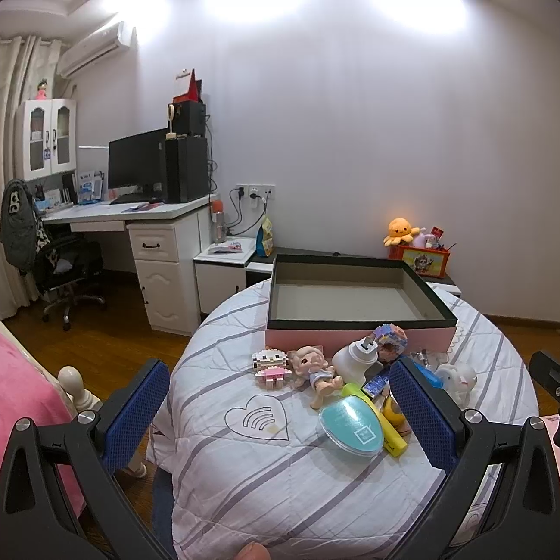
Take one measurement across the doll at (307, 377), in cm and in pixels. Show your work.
Physical span ~ 4.9 cm
Endpoints: (295, 387), (328, 362)
Span in the image = sqrt((328 - 295)**2 + (387 - 362)**2) = 41 px
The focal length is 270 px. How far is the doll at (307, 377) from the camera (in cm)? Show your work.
Depth = focal length * physical span / span in the image = 270 * 4.9 / 41 = 32.3 cm
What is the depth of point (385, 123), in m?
1.22
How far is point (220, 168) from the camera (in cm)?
152.5
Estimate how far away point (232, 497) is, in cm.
17.8
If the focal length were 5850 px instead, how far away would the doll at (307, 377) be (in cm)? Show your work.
Depth = focal length * physical span / span in the image = 5850 * 4.9 / 41 = 699.1 cm
